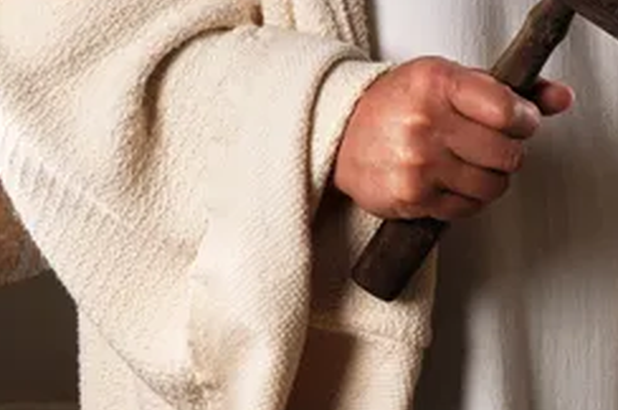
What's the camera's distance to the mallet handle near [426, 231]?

Around 1.68 meters

